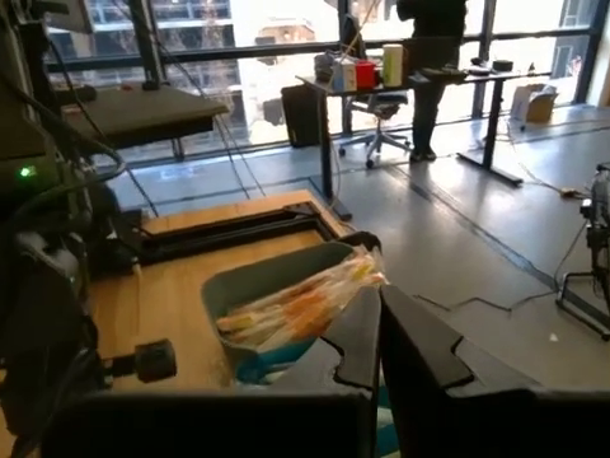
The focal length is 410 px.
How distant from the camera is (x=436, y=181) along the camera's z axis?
3090 mm

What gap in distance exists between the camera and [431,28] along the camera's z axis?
2.58 metres

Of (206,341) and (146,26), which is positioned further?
(146,26)

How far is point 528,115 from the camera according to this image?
13.791 ft

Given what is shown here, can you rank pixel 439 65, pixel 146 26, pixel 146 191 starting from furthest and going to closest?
pixel 146 191
pixel 439 65
pixel 146 26

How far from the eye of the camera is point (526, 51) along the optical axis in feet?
14.12

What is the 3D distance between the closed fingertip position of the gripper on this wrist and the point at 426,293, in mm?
1919

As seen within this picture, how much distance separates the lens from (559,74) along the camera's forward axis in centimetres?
452.9

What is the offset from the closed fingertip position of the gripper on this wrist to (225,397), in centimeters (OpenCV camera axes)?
(-2.8, -0.4, -7.2)

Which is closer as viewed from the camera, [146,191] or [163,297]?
[163,297]

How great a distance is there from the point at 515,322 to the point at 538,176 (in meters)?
1.79

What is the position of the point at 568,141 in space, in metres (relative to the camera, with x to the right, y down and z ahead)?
(2.484, -0.822, 3.622)

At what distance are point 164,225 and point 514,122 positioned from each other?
4.44 meters

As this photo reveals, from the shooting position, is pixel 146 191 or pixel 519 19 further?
pixel 519 19

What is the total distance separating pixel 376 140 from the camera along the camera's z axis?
11.295ft

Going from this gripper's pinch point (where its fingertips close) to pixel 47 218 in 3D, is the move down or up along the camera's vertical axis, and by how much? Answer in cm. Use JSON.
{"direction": "up", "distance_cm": 2.6}

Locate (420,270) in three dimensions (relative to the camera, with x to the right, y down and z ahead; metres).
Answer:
(0.601, 0.215, 2.090)

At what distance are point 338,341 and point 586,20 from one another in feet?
19.28

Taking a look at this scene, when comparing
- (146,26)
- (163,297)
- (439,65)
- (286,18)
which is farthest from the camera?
(286,18)

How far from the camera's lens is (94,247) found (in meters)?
0.67

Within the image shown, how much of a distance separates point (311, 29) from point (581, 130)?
2.85 meters

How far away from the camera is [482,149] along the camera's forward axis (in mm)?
3504

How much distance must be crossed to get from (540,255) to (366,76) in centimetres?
136.6

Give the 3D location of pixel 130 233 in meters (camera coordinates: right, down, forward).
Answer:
(-0.296, 0.008, 0.731)

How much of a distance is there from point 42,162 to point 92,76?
344.8 centimetres

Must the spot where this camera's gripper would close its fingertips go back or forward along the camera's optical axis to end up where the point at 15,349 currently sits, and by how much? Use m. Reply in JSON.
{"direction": "forward", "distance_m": 0.171}

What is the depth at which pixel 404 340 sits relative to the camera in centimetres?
7.5
